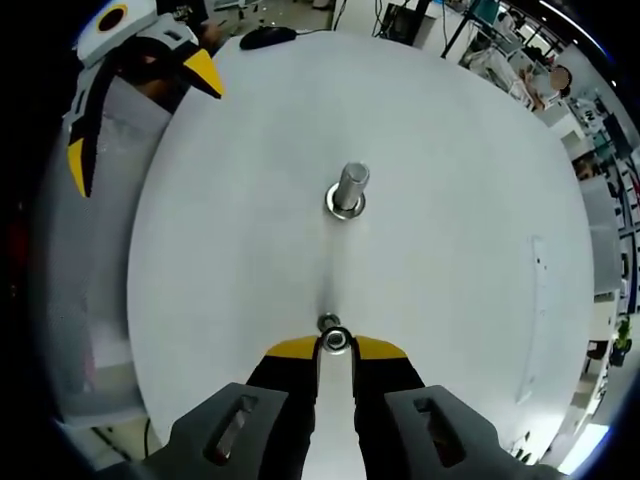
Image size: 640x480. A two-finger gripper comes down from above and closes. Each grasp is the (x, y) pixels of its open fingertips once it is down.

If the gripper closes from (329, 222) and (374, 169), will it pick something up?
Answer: Yes

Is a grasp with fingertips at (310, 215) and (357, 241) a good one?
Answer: No

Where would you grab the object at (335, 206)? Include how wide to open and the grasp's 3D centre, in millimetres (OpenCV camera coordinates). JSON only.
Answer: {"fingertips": [[325, 183], [372, 203]], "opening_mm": 40, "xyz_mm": [17, -41, 163]}

